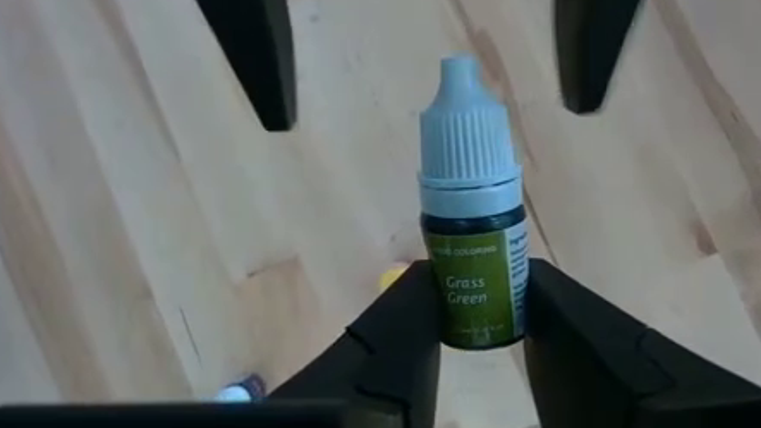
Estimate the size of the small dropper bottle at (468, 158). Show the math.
Actual size ≈ 4.8 cm
Opposite edges: (460, 55), (483, 348)
Size in pixels = sqrt((483 - 460)^2 + (348 - 55)^2) = 294 px
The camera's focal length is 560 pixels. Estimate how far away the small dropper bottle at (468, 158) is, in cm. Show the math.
Distance from the camera = focal length * actual size / size in pixels = 560 * 4.8 / 294 = 9.1 cm
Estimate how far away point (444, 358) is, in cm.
31.8
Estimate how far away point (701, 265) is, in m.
0.316
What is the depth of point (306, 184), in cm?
32.9
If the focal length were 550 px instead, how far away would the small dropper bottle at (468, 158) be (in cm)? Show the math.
Distance from the camera = focal length * actual size / size in pixels = 550 * 4.8 / 294 = 9.0 cm
